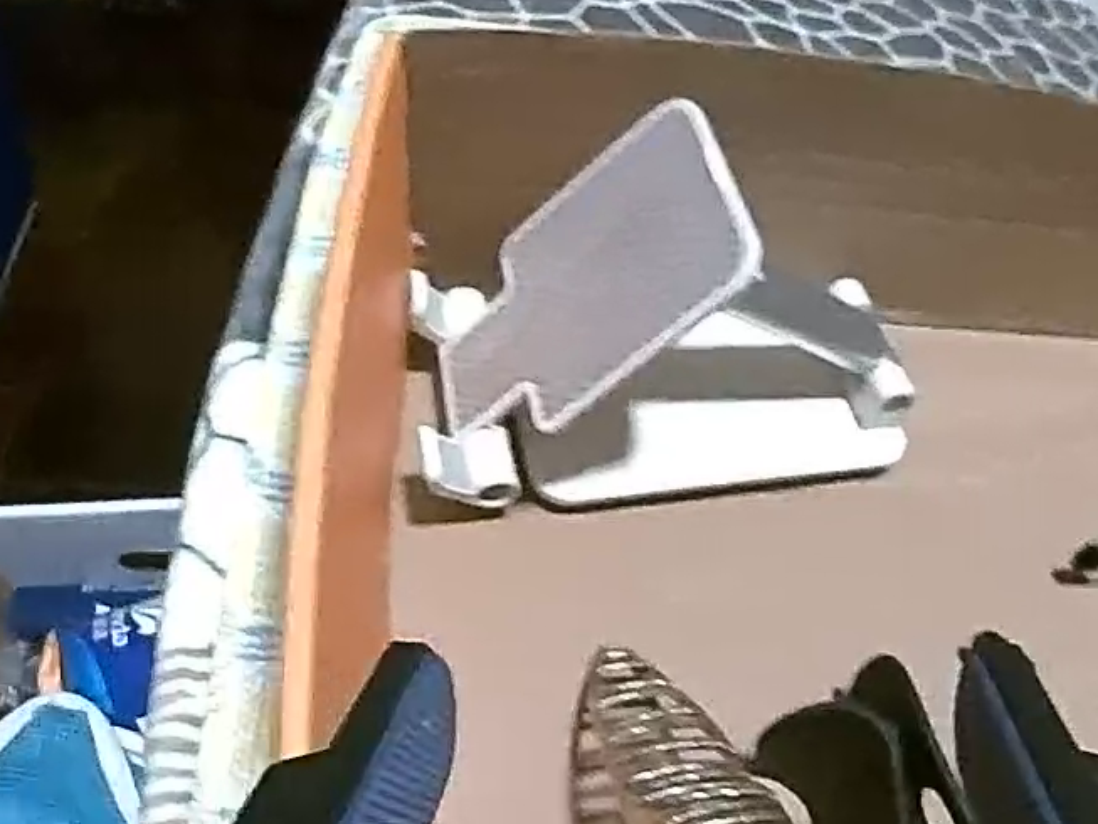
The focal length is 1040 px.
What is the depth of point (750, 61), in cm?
26.0
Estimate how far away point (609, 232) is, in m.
0.24
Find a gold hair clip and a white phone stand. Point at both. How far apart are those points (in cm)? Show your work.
Gold hair clip: at (683, 813), depth ≈ 19.6 cm
White phone stand: at (643, 308), depth ≈ 23.0 cm
Difference in the image plane ≈ 10.3 cm
Depth difference = 23.0 − 19.6 = 3.4 cm
Total distance = √(difference in the image plane² + depth difference²) = √(10.3² + 3.4²) = 10.8 cm
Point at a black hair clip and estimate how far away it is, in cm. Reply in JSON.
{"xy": [875, 813], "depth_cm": 21.1}
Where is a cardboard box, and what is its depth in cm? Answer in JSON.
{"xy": [337, 355], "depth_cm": 16.7}
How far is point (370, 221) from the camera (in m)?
0.20
